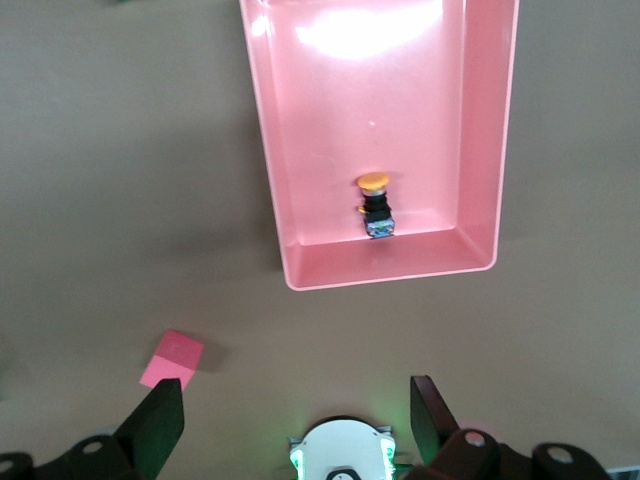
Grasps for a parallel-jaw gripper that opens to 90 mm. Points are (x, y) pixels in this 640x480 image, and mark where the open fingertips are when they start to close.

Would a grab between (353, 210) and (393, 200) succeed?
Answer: Yes

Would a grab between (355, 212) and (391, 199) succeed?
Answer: Yes

